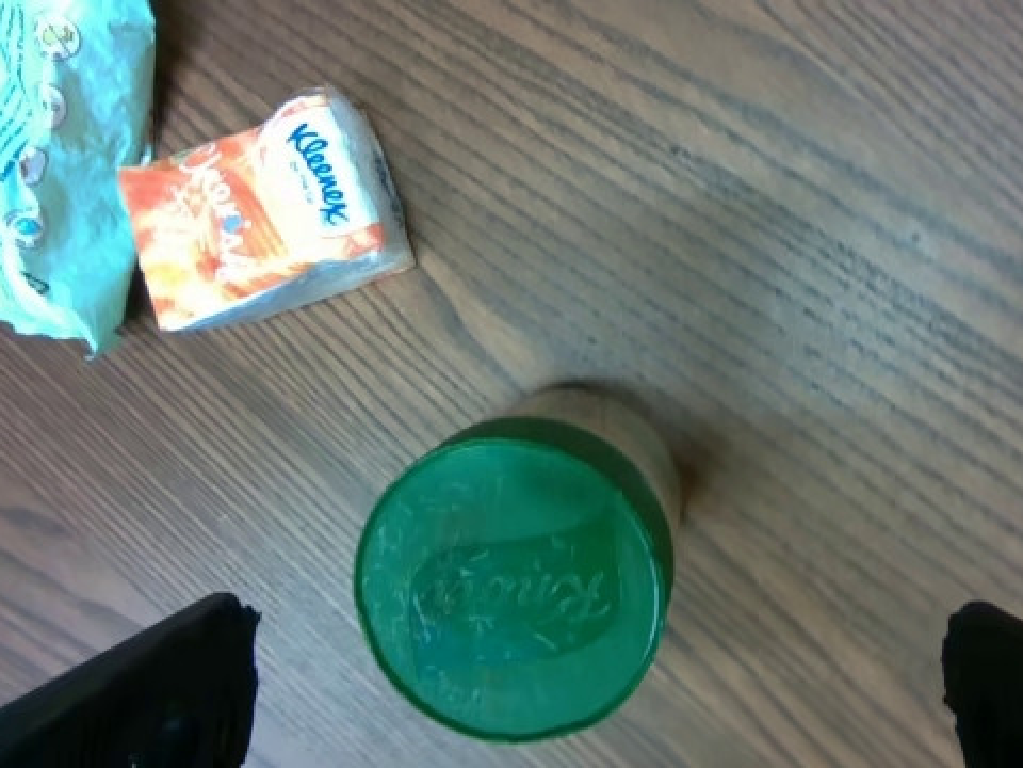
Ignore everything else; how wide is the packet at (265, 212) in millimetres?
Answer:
51 millimetres
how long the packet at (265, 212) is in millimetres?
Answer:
77 millimetres
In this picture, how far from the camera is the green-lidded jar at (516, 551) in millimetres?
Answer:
134 millimetres
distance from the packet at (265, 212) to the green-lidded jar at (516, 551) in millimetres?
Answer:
128 millimetres
